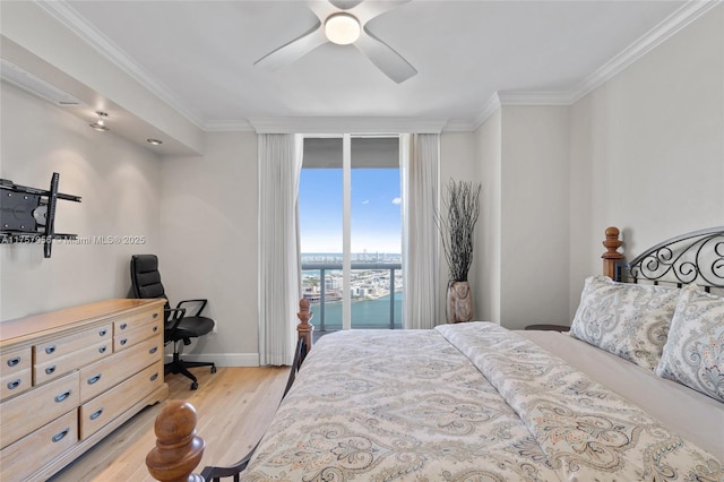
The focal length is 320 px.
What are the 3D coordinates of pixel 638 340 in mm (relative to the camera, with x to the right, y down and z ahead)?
(1359, 487, 1572)

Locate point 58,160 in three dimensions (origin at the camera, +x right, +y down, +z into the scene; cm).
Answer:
(-224, -60, 236)

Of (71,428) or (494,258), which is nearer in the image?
(71,428)

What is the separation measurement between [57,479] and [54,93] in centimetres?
239

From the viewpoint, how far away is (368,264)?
12.5 ft

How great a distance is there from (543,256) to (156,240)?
394 centimetres

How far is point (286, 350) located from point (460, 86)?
10.3 feet

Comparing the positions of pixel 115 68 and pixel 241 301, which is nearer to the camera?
pixel 115 68

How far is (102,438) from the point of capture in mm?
2154

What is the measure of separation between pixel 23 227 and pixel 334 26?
91.2 inches

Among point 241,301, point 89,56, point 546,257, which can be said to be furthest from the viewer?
point 241,301

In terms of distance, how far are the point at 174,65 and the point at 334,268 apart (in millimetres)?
2479

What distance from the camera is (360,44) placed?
72.0 inches

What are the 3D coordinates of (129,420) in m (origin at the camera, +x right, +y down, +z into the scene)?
(-1.80, 1.39, 2.48)

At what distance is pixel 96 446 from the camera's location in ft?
7.09

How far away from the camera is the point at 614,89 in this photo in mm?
2375

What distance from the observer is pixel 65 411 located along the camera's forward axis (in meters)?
1.87

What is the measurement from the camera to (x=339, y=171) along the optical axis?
373 cm

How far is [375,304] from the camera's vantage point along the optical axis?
394cm

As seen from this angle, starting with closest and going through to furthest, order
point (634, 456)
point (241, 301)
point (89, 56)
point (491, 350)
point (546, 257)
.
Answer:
1. point (634, 456)
2. point (491, 350)
3. point (89, 56)
4. point (546, 257)
5. point (241, 301)

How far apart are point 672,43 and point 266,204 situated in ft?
11.3

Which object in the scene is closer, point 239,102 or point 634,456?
point 634,456

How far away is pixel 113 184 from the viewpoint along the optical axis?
2889 millimetres
